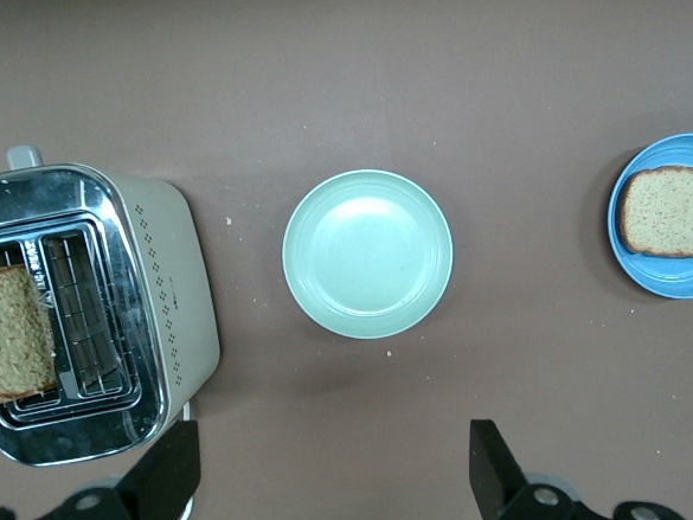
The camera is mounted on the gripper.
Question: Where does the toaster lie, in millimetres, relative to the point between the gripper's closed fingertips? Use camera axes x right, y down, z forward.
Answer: (-198, -71, 205)

